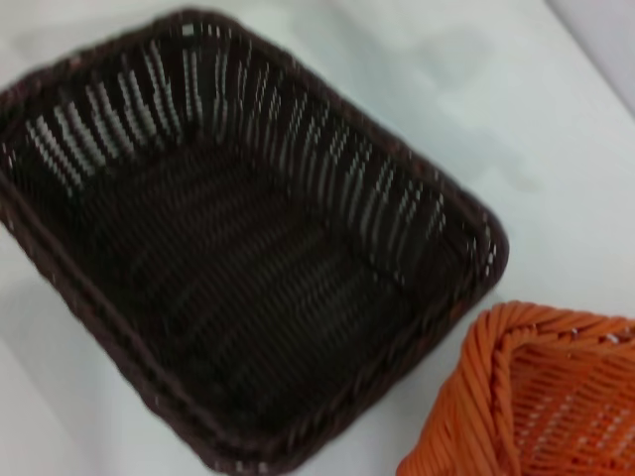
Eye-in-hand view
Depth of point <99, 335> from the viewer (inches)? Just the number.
11.4
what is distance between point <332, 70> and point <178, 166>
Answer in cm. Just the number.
18.1
